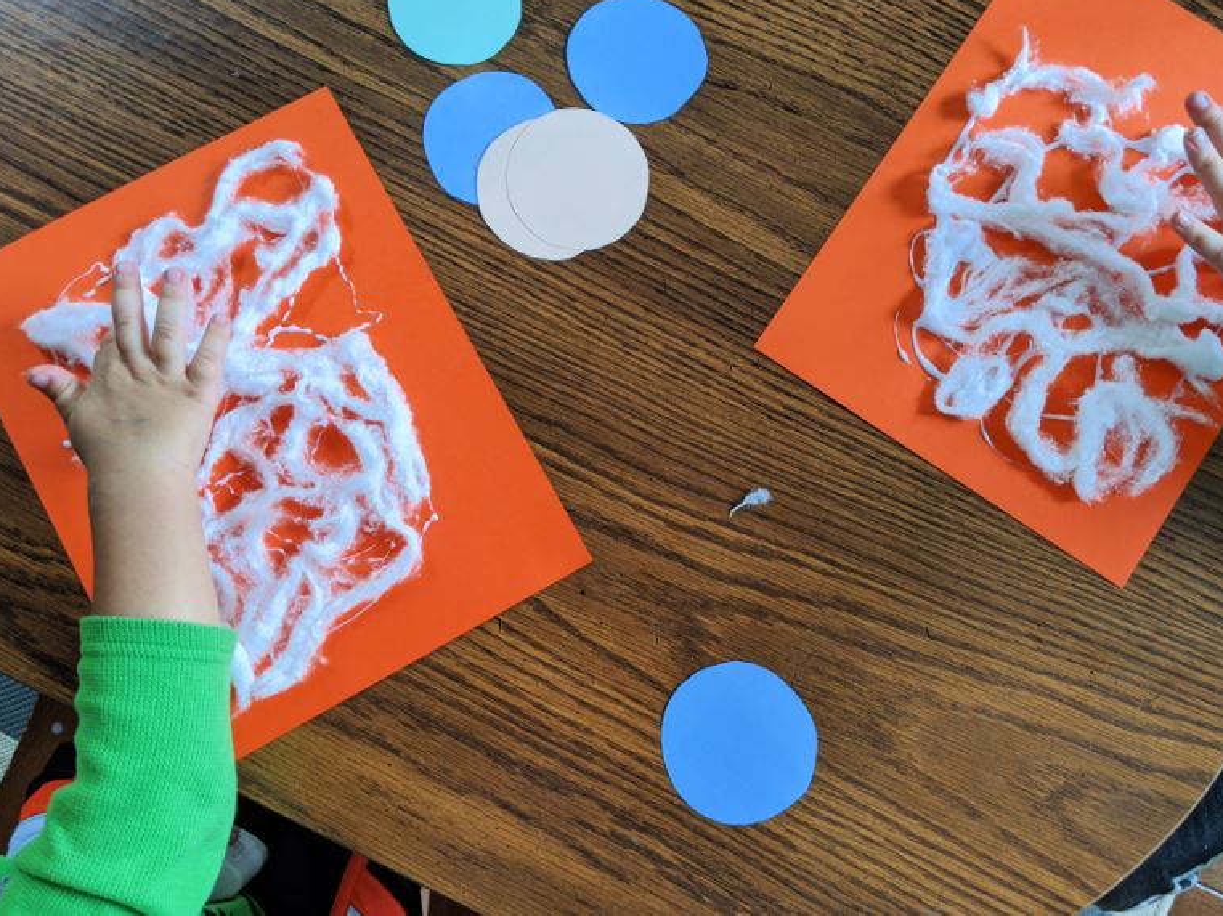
Q1. Does the cotton web craft at pixel (x=278, y=416) measure less than 10 cm from side to side? (Y/N)
A1. N

Q2. Edge to edge, how wide is the cut paper circle cutout at pixel (x=739, y=743)? Reply in plain English.
A2. Something like 8.0 cm.

Q3. Guess how far the cut paper circle cutout at pixel (x=739, y=743) is from the lens. Reply in plain English.
A3. 63.7 cm from the camera.

Q4. What's the distance from my viewpoint to the cotton web craft at pixel (x=278, y=416)? Reply in plain English.
A4. Roughly 66.6 cm from the viewpoint.

